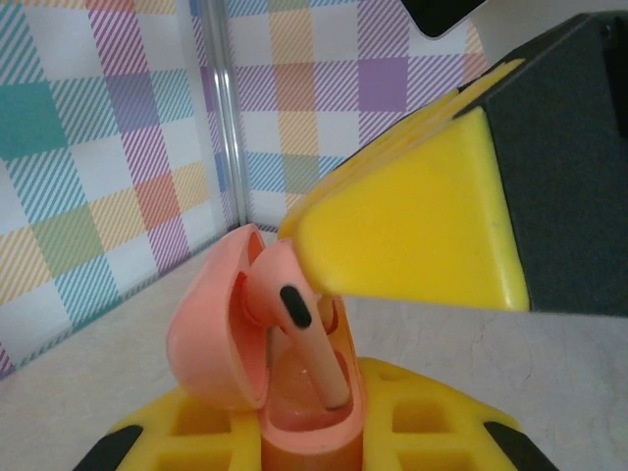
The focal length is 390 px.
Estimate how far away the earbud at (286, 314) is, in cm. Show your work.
Actual size ≈ 3.1 cm
Edge pixels: (258, 255), (330, 408)
Size in pixels = √((330 - 258)² + (408 - 255)²) = 169 px
Depth = focal length · actual size / size in pixels = 390 · 3.1 / 169 = 7.2 cm
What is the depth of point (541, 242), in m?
0.062
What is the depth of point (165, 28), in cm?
67.6
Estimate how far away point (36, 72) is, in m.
0.507
